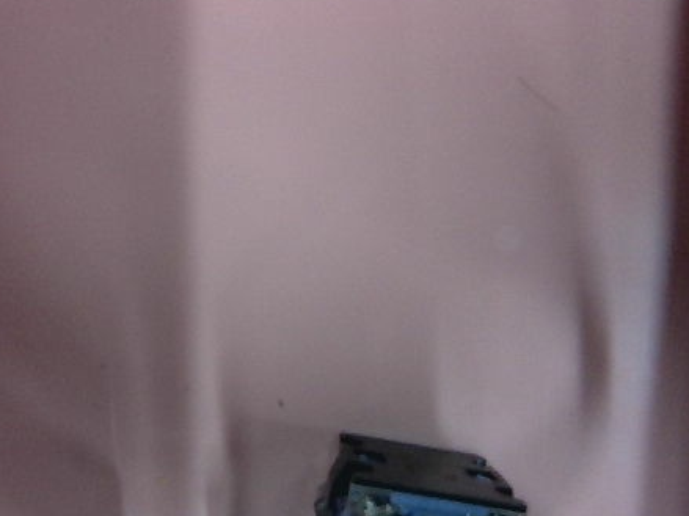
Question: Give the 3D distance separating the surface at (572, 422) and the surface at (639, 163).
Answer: Estimated: 2.2 in.

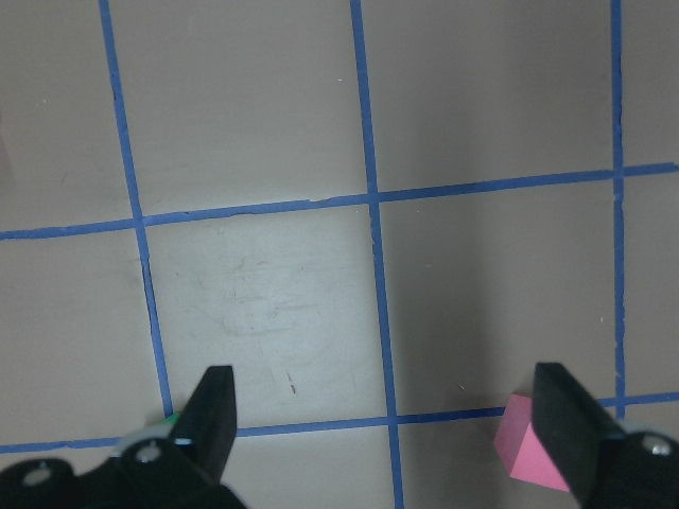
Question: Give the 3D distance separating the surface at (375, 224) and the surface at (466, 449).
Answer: Estimated: 9.9 in.

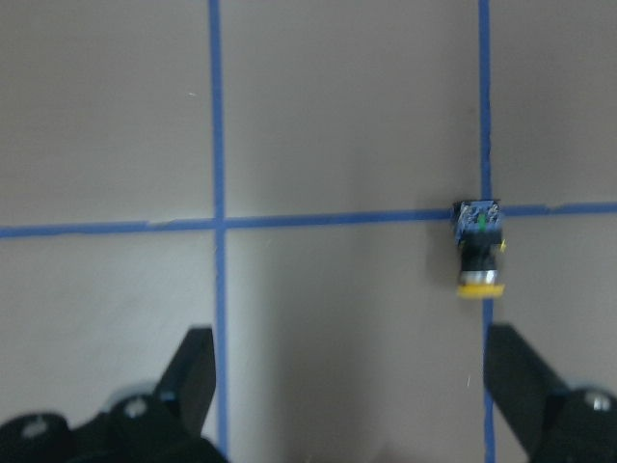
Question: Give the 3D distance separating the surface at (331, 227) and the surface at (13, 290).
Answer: Estimated: 11.2 in.

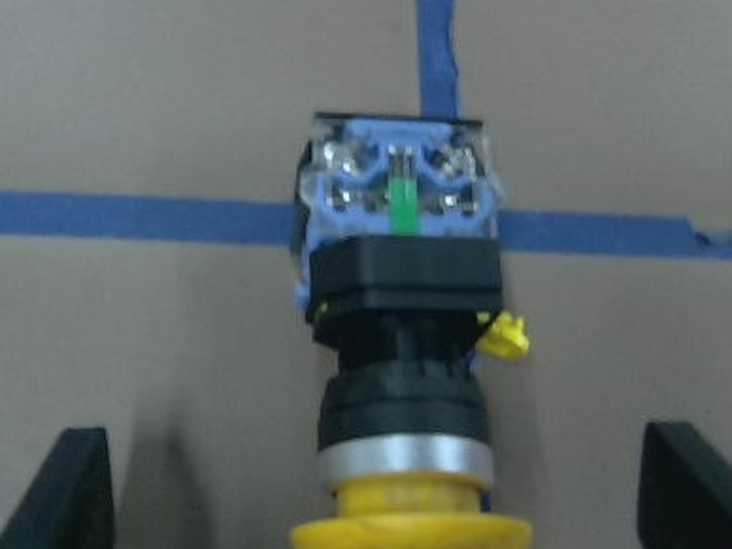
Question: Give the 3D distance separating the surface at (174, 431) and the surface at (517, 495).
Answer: Estimated: 2.6 in.

